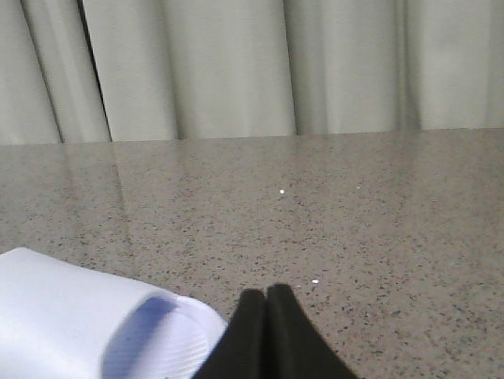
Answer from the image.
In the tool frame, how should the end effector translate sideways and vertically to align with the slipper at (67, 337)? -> left by 83 mm and down by 51 mm
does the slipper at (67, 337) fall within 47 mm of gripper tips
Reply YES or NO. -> NO
